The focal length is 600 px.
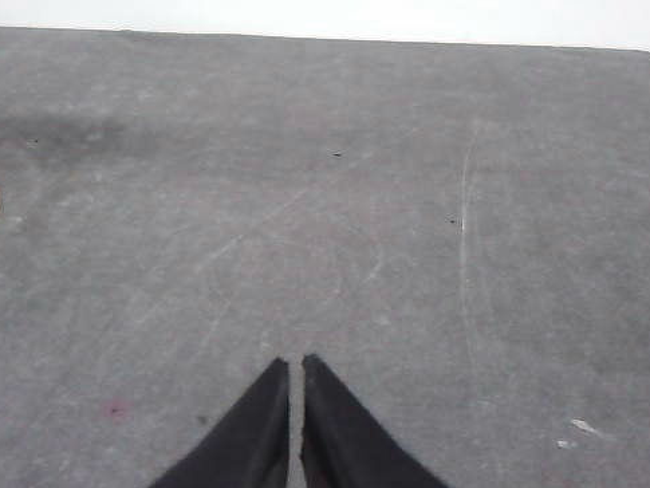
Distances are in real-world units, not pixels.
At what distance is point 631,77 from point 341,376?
0.509 metres

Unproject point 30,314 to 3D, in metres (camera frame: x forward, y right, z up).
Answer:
(0.294, -0.145, -0.035)

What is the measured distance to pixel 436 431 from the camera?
0.252 m

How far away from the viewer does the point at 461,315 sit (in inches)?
12.26

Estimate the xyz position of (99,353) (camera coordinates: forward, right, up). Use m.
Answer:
(0.276, -0.103, -0.050)

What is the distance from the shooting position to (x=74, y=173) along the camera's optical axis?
41.0 centimetres

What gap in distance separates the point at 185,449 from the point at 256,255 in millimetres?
131

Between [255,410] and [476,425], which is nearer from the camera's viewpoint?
[255,410]

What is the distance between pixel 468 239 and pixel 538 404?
12.4 centimetres

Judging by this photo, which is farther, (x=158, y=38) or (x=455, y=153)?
(x=158, y=38)

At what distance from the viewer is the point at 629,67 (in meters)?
0.643

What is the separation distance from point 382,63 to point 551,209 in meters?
0.291

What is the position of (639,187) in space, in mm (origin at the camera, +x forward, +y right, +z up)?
(433, 218, 40)

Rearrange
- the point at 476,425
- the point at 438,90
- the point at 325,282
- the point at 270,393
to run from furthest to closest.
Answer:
the point at 438,90, the point at 325,282, the point at 476,425, the point at 270,393

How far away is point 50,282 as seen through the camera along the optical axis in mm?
314

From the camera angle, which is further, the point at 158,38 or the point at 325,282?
the point at 158,38

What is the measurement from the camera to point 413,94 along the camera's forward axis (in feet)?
1.838

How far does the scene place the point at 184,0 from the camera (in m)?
0.664

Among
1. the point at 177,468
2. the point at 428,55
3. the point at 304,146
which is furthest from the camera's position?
the point at 428,55

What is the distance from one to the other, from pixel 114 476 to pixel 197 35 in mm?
561

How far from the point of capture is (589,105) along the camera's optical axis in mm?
555

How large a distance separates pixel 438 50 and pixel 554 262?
388 millimetres

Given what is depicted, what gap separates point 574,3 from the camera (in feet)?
2.166
